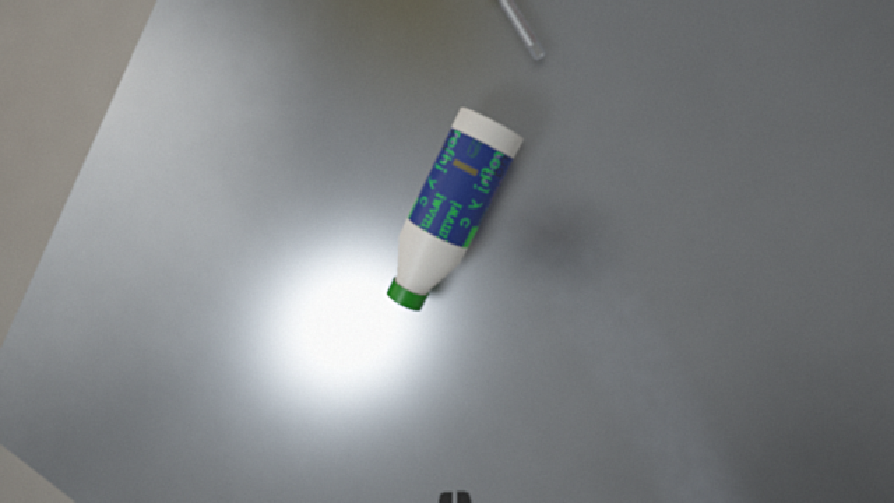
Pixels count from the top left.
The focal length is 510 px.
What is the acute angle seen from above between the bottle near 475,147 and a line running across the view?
63 deg
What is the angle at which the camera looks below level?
78 deg
